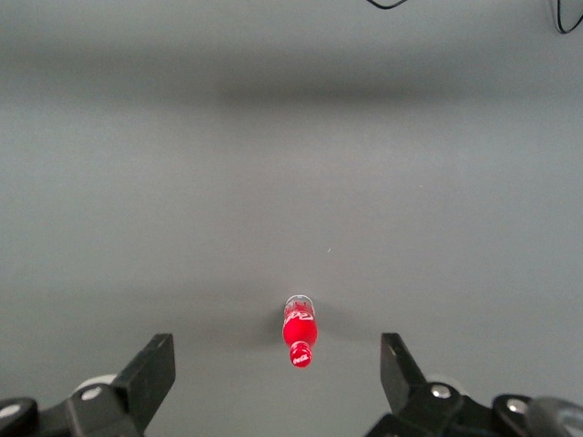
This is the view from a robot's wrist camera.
The segment joining the bottle at (301,333) and the surface at (203,379) has a length of 239 millimetres.
Judging by eye, the surface at (108,184) is 617 millimetres from the camera.
The nearer to the camera, of the surface at (365,358) and the bottle at (301,333), is the bottle at (301,333).
As the crow flies, the surface at (119,298) to the surface at (127,114) is 317 millimetres.
